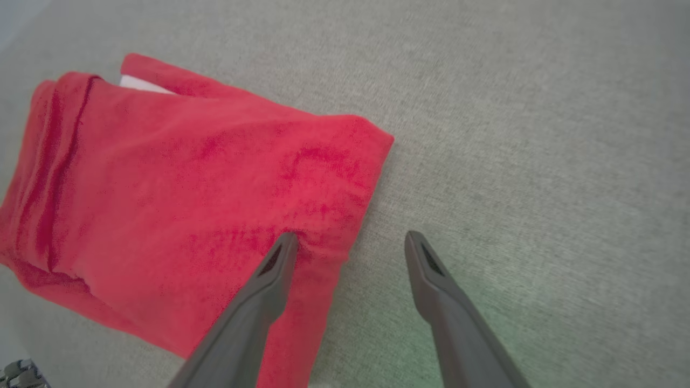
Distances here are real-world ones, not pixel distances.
Please give distance of pixel column 475, row 334 from pixel column 209, row 59. No need to be exact. Tell me briefly. -> Looks like 26 cm.
Please give distance of pixel column 435, row 121 from pixel column 544, row 230. No need to be exact. Tell me briefly. -> Looks like 8 cm.
Please give distance of pixel column 167, row 362 from pixel column 212, row 40. No need to be exact. Tell me briefly. -> Looks like 25 cm.
depth check: pixel column 435, row 121 beyond pixel column 209, row 59? -> no
is pixel column 147, row 175 nearer to camera compared to pixel column 475, row 334 -> no
Quick one: depth of pixel column 167, row 362? No need to be exact. Tell me briefly. -> 15 cm, roughly.
Is pixel column 212, row 40 at a shallower depth than pixel column 544, row 230? -> no
